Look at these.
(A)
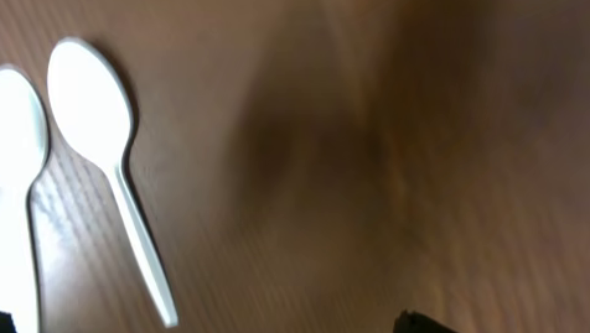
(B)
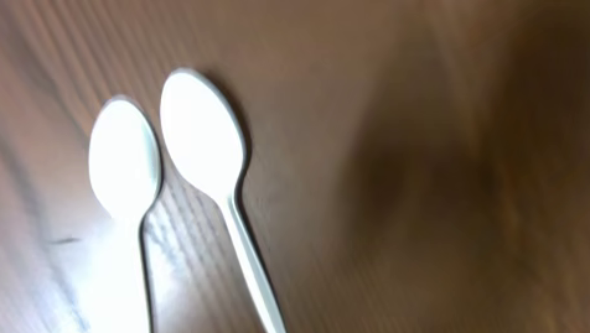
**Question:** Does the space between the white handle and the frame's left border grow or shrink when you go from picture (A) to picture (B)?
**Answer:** Grow

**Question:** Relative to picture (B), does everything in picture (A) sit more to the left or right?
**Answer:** Left

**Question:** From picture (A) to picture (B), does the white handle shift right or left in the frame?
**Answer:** Right

